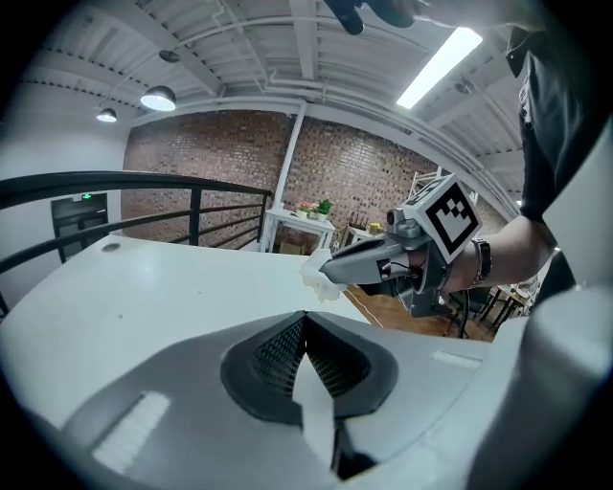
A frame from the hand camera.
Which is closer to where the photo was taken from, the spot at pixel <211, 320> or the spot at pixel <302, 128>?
The spot at pixel <211, 320>
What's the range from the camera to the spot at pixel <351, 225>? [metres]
2.32 m
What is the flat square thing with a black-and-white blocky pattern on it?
It is a visual marker tag attached to the hand-held gripper.
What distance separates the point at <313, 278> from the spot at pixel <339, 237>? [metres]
2.41 m
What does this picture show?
A fisheye view from a gripper over a white table shows a person's arm with another hand-held gripper holding something white, in a room with a brick wall.
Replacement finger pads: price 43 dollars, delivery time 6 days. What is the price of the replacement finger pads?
The replacement finger pads cost 43 dollars.
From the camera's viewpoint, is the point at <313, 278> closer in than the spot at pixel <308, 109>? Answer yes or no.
Yes
